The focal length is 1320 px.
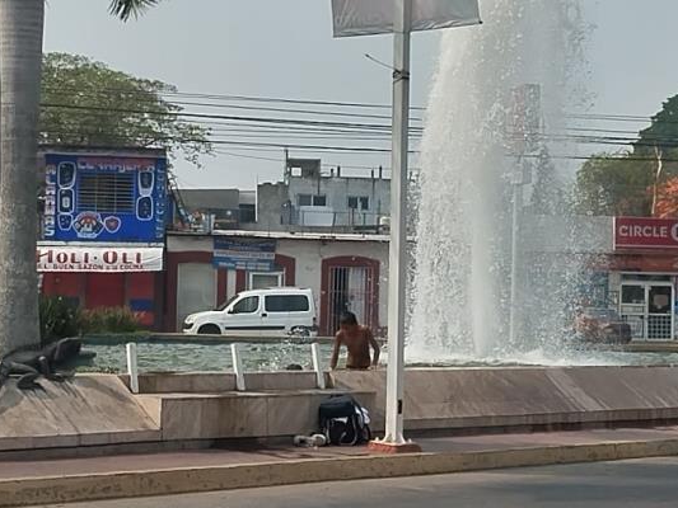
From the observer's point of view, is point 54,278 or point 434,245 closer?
point 434,245

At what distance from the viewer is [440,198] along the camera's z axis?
921 inches

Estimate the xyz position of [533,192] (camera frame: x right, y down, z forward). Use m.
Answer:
(3.54, -1.12, 24.00)

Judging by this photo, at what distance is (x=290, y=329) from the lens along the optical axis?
4041 centimetres

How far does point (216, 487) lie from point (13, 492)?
2009 millimetres

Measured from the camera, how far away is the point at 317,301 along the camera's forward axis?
4882cm

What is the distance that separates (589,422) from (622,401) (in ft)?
2.43

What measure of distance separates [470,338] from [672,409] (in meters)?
5.12

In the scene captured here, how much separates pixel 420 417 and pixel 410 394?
0.30 metres

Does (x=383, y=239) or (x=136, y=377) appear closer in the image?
(x=136, y=377)

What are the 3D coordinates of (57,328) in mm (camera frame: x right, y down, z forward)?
(-4232, 1120, 19889)

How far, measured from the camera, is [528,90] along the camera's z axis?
2349 cm

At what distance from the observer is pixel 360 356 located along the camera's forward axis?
55.7 ft

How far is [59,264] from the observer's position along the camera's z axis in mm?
46096

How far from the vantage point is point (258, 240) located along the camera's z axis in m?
48.6

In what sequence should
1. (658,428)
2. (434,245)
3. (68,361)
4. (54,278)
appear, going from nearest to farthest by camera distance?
1. (68,361)
2. (658,428)
3. (434,245)
4. (54,278)

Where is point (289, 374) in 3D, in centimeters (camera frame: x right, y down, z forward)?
(-58, 140, 1541)

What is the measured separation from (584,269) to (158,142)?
45.4m

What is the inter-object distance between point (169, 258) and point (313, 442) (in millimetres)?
34127

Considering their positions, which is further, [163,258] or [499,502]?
[163,258]

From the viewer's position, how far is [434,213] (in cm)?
2332

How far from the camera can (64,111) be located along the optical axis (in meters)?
64.9

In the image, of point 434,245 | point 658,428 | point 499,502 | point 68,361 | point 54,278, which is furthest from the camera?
point 54,278
